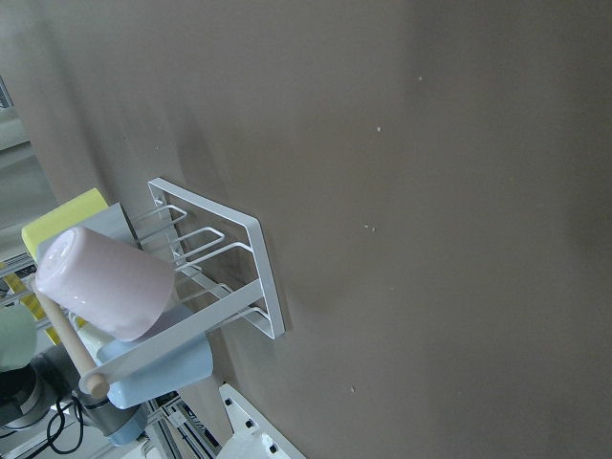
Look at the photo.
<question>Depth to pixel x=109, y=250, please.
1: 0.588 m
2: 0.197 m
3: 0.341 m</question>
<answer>3: 0.341 m</answer>
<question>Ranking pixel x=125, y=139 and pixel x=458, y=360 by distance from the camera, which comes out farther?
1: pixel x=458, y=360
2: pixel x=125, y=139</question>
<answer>2: pixel x=125, y=139</answer>
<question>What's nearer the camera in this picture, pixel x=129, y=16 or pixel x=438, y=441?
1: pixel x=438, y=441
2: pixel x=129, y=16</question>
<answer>1: pixel x=438, y=441</answer>
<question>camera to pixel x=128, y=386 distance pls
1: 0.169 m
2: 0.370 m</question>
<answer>2: 0.370 m</answer>
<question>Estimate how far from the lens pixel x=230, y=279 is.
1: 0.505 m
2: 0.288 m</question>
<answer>1: 0.505 m</answer>
